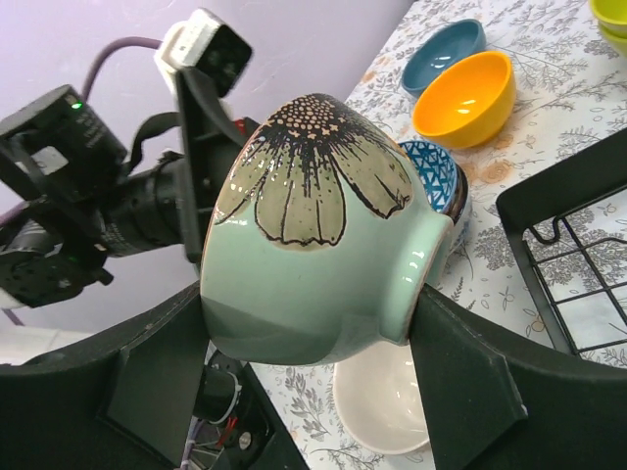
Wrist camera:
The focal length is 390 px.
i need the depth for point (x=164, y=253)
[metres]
0.717 metres
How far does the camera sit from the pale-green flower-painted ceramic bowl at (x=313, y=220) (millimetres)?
114 millimetres
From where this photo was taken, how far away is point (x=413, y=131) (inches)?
20.9 inches
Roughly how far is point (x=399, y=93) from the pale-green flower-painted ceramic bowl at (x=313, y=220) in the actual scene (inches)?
22.3 inches
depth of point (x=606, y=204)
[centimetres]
29.6 centimetres
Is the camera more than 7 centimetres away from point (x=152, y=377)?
yes
